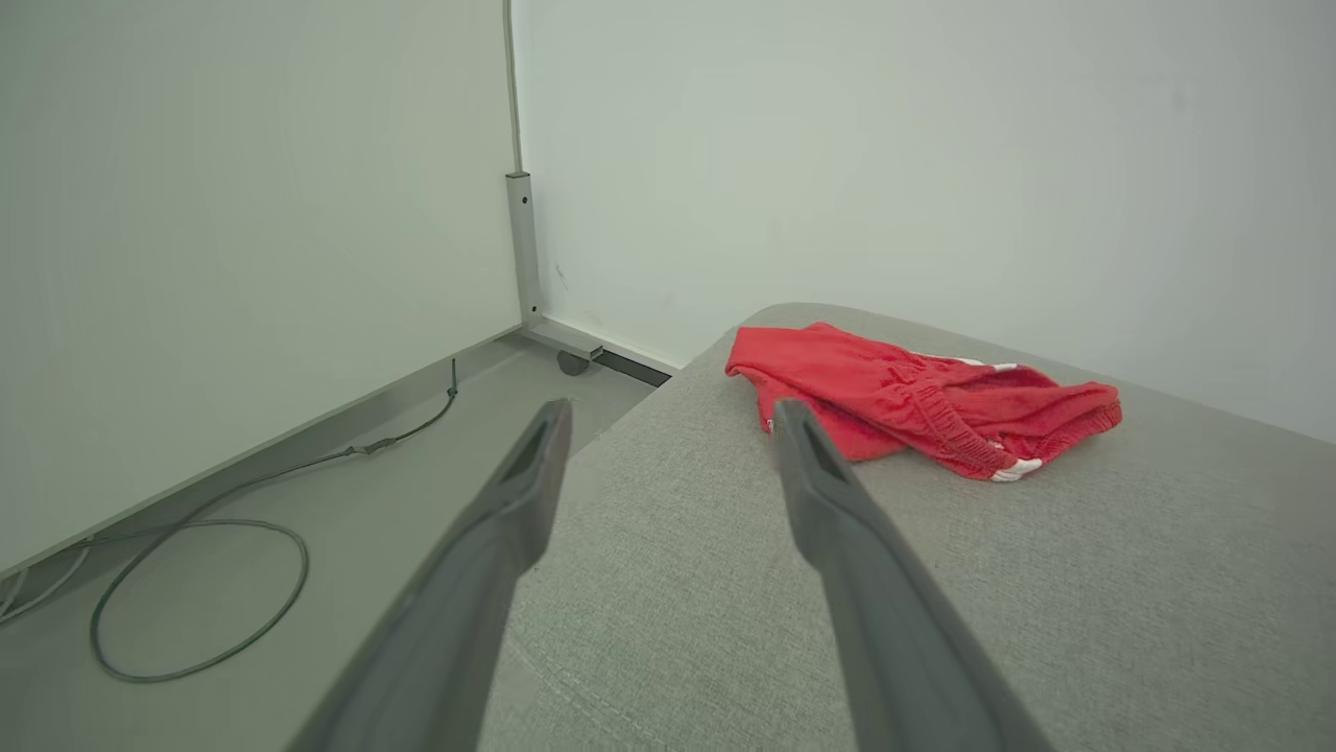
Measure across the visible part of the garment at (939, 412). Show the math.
True span ≈ 22.6 cm
Opposite edges: (725, 367), (1079, 443)
Apparent span = √((1079 - 725)² + (443 - 367)²) = 362 px
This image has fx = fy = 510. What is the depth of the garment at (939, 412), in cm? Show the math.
Distance from the camera = focal length × true span / apparent span = 510 × 22.6 / 362 = 31.8 cm
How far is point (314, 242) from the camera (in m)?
0.651
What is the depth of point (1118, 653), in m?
0.218
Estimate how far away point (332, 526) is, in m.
0.651
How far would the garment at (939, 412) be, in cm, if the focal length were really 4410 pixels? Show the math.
Distance from the camera = focal length × true span / apparent span = 4410 × 22.6 / 362 = 275.3 cm
